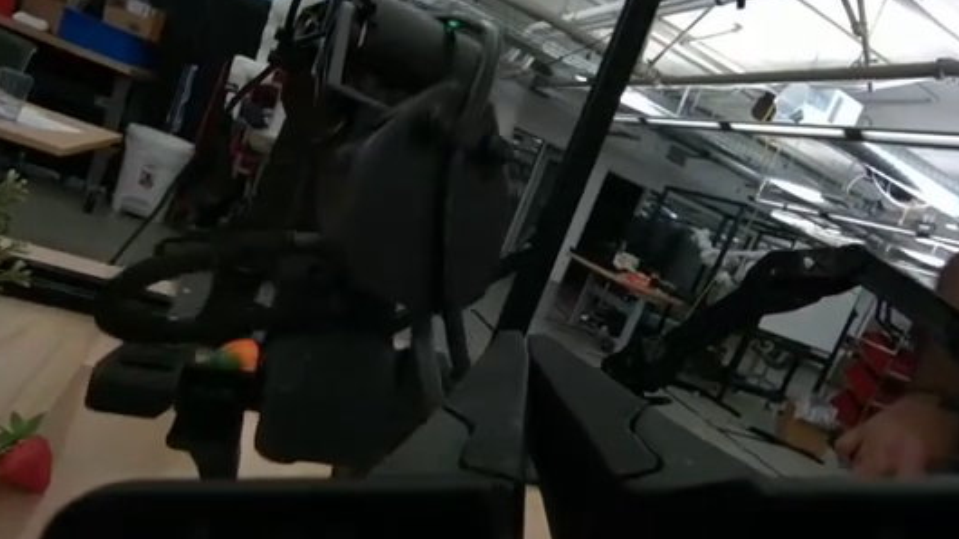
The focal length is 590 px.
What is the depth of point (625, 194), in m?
5.41
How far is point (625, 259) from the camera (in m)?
5.29
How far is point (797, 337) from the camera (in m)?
4.77
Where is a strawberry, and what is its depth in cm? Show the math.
Location: (22, 451)
Endpoints: (18, 415), (18, 487)
Apparent span = 487 - 415 = 72 px
Real span ≈ 4.6 cm
Distance from the camera = focal length * real span / apparent span = 590 * 4.6 / 72 = 37.7 cm
